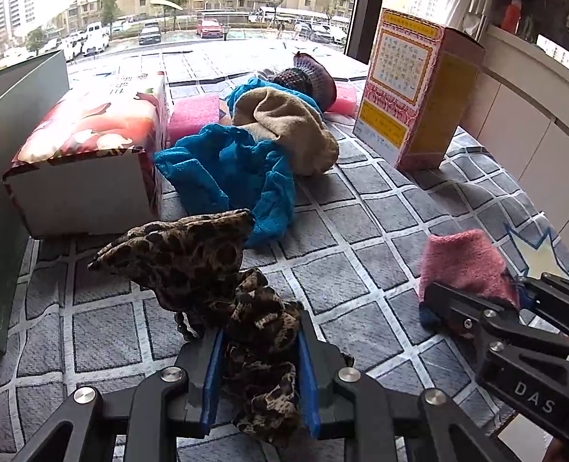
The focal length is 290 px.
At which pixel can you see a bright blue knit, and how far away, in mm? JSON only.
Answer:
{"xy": [234, 171], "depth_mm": 177}

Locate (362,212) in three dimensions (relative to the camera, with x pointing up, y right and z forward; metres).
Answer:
(0.014, 0.057, 0.209)

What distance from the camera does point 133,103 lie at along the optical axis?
16.1 centimetres

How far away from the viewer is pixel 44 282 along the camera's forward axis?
128 mm

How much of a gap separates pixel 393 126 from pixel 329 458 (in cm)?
25.9

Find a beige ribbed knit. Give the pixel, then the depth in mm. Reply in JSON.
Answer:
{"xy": [286, 128], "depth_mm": 169}

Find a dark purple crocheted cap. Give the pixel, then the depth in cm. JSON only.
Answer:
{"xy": [310, 76], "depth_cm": 28.1}

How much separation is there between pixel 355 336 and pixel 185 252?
3.81 inches

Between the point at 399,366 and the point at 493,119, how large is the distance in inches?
52.03

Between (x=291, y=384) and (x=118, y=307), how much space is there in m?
0.10

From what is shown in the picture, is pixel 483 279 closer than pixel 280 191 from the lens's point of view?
Yes

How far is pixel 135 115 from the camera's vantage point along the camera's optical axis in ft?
0.49

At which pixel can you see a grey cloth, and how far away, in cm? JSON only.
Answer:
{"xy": [362, 232], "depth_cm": 19.4}

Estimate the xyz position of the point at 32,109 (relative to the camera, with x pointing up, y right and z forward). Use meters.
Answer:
(0.100, -0.192, 0.149)

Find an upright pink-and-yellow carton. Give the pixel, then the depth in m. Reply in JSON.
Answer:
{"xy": [414, 90], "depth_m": 0.212}

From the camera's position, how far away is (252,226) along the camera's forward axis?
10.4 cm

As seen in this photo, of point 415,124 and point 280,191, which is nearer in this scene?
point 280,191

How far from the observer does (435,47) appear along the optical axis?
176 millimetres

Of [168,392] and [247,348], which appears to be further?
[247,348]

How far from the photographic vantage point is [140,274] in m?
0.09

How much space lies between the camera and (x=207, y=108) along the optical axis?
0.25 metres

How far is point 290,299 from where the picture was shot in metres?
0.15
